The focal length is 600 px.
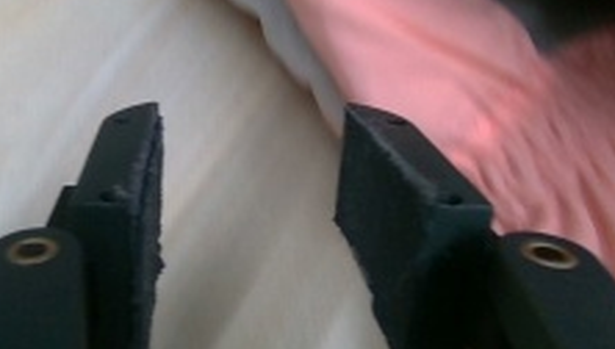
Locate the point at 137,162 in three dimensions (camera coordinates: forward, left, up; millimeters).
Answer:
(80, 23, 2)

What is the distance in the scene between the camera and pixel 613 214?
140 millimetres

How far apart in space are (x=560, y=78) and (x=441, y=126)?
4.3 cm

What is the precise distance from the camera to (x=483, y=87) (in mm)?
151

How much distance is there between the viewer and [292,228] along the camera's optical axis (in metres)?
0.15

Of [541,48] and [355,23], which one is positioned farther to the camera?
[541,48]

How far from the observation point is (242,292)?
14.2 centimetres

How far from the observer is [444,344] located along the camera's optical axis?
85mm

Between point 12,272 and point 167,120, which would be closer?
point 12,272

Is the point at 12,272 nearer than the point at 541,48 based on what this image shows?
Yes

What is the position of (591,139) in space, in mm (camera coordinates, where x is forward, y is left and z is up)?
(153, -65, 9)

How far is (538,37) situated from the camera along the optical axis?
0.544 feet

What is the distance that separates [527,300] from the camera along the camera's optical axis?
6.9 cm

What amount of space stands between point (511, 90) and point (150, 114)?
0.10 m

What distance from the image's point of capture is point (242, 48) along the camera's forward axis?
0.534ft

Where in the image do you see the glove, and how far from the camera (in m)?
(447, 34), 0.151 m

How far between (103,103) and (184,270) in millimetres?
48

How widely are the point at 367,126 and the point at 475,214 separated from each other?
0.02 meters
